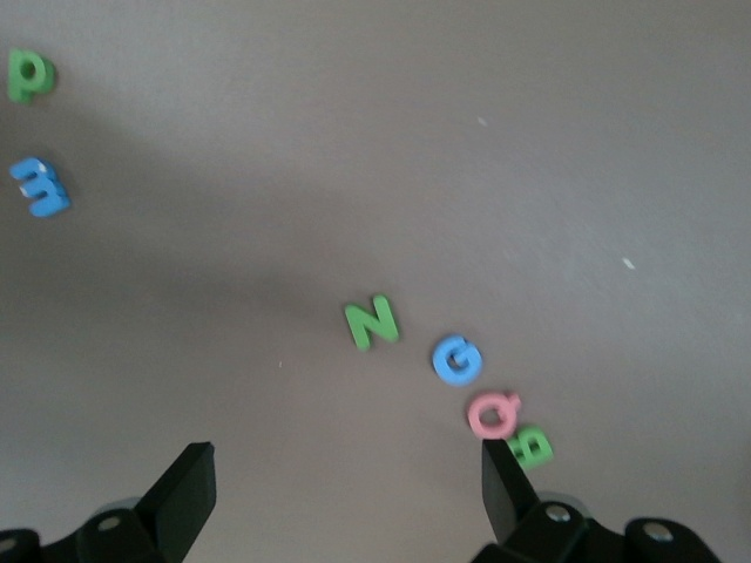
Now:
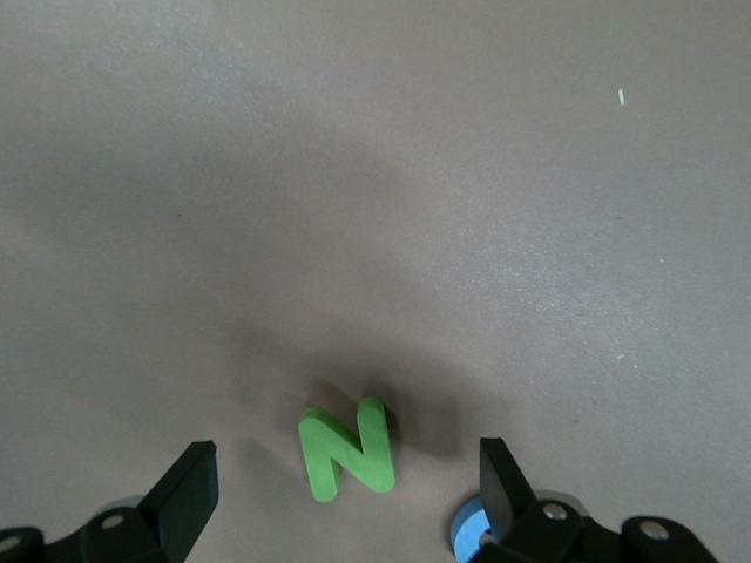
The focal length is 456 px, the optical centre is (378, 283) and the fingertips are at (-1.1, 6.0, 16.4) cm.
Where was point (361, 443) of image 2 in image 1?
[378, 317]
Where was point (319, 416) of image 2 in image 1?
[354, 305]
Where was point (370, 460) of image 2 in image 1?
[383, 324]
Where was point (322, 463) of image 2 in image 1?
[359, 328]
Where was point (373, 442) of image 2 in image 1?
[384, 316]
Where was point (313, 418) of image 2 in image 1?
[351, 306]
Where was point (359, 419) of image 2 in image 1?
[375, 304]
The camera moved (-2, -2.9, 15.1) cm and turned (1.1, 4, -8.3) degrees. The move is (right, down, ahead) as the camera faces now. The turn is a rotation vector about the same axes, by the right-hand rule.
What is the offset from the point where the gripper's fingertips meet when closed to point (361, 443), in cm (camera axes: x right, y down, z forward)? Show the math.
In image 1: (378, 317)
Lens distortion: small
Without the rotation = (378, 317) rotated by (-1.1, -4, 8.3) degrees = (341, 323)
Disparity in y = 323 - 443 = -120 px
Pixels from centre = 323 - 283 = 40 px
Depth = (focal length * move down - pixels from centre * move ahead) / disparity = (456 * (-2.9) - 40 * 15.1) / (-120) = (-1322.4 - 604) / (-120) = -1926.4 / (-120) = 16.1 cm
Right of the camera = (x - centre x) * depth / focal length = (361 - 378) * 16.1 / 456 = -0.6 cm
Down from the camera = (y - centre y) * depth / focal length = (443 - 283) * 16.1 / 456 = 5.6 cm
Offset = (right, down, depth) - fingertips = (-0.6, 5.6, 16.1) - (-1.1, 6.0, 16.4) = (0.5, -0.4, -0.3) cm
Would the fingertips close on that exact spot? yes
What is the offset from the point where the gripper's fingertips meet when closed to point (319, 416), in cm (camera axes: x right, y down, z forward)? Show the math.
In image 1: (354, 305)
Lens distortion: small
Without the rotation = (354, 305) rotated by (-1.1, -4, 8.3) degrees = (318, 308)
Disparity in y = 308 - 416 = -108 px
Pixels from centre = 308 - 283 = 25 px
Depth = (focal length * move down - pixels from centre * move ahead) / disparity = (456 * (-2.9) - 25 * 15.1) / (-108) = (-1322.4 - 377.5) / (-108) = -1699.9 / (-108) = 15.7 cm
Right of the camera = (x - centre x) * depth / focal length = (319 - 378) * 15.7 / 456 = -2.0 cm
Down from the camera = (y - centre y) * depth / focal length = (416 - 283) * 15.7 / 456 = 4.6 cm
Offset = (right, down, depth) - fingertips = (-2.0, 4.6, 15.7) - (-1.1, 6.0, 16.4) = (-0.9, -1.4, -0.7) cm
Would the fingertips close on that exact spot? maybe
